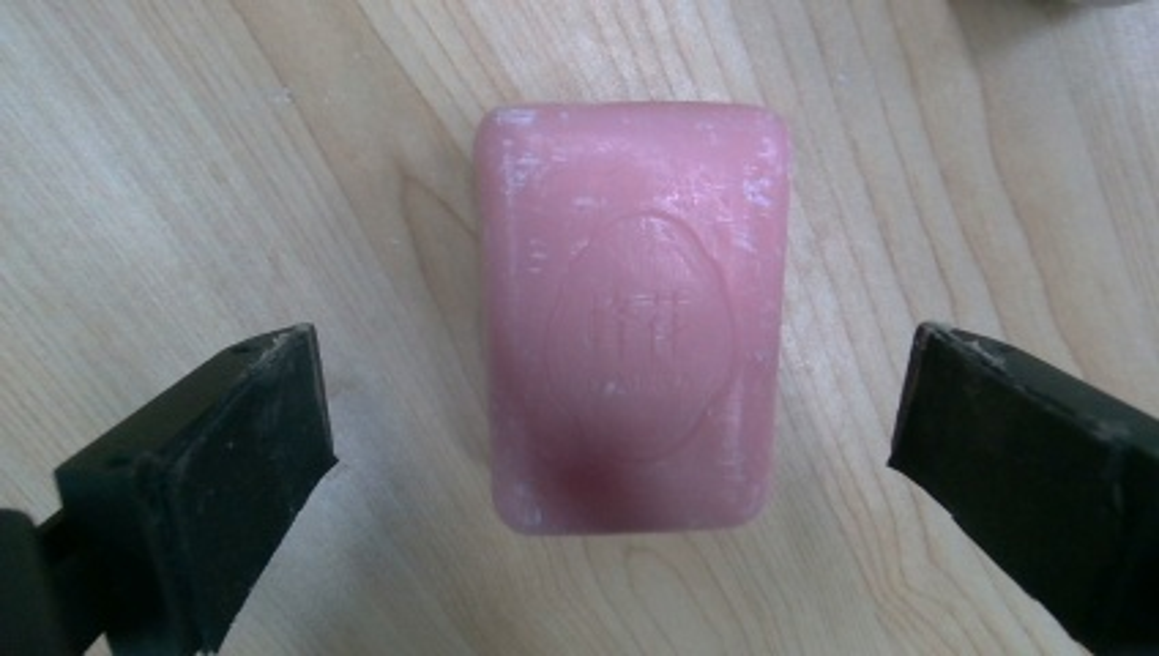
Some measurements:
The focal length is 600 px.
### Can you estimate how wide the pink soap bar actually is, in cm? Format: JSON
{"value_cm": 4.9}

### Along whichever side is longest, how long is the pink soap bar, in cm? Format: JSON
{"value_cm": 7.2}

